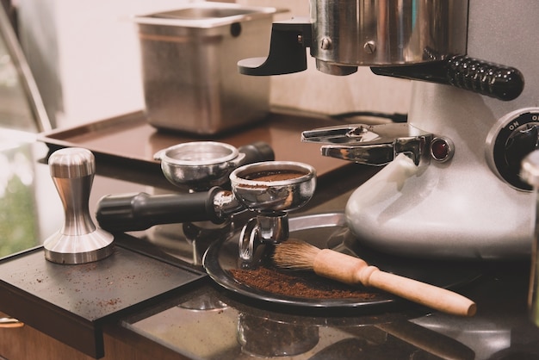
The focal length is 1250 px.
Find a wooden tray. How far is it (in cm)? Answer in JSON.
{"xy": [152, 139], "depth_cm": 141.5}
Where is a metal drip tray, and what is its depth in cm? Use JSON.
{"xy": [345, 244], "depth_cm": 106.8}
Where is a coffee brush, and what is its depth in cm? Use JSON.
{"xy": [368, 276], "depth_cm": 95.9}
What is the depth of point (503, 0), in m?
0.97
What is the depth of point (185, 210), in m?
1.08
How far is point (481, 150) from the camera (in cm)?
99.5
